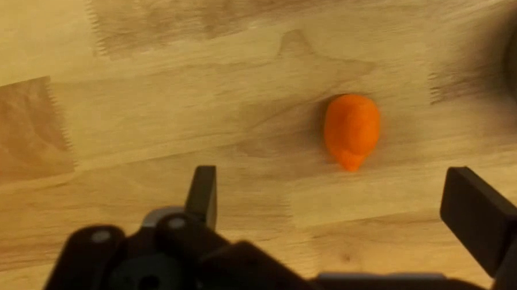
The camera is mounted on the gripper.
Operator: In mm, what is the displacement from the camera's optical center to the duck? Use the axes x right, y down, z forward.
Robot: (63, -4, 258)
